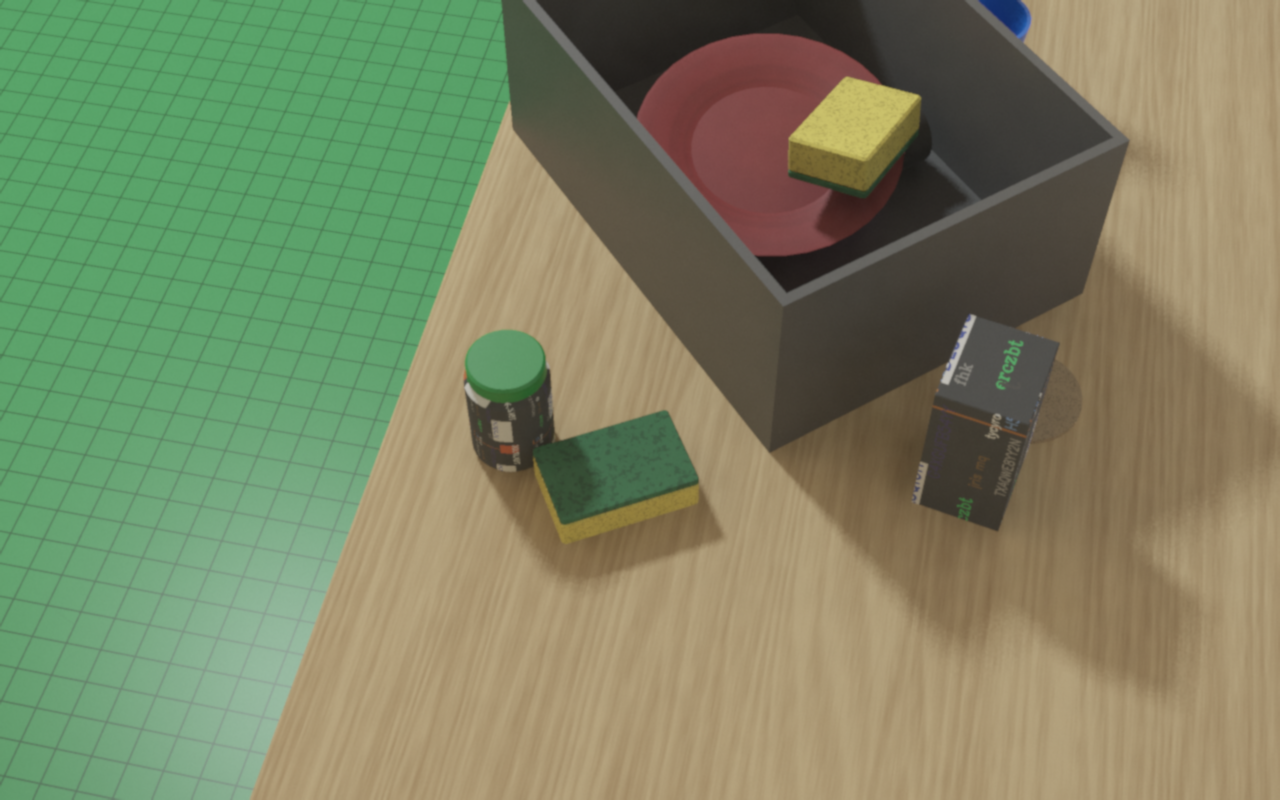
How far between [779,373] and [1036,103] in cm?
30.5

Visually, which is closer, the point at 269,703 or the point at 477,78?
the point at 269,703

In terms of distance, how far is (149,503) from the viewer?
90.26 inches

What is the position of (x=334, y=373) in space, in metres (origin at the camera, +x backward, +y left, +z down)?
(-2.422, 0.427, -0.037)

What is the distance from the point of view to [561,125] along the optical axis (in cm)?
138.4

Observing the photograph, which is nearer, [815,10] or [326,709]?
[326,709]

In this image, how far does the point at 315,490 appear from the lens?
7.559 ft

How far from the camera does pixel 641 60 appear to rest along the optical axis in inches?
59.45

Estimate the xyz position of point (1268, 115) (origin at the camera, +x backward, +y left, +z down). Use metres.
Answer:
(-1.503, -0.545, -0.247)

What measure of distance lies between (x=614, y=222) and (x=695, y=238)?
0.486 ft

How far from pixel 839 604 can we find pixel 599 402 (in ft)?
0.806

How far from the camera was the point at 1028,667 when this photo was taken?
1182 millimetres

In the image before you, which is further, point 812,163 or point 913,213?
point 913,213

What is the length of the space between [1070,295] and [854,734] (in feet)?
1.395

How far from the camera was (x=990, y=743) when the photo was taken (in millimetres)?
1149

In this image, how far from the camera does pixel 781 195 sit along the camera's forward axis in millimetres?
1364

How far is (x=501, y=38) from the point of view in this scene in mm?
2837
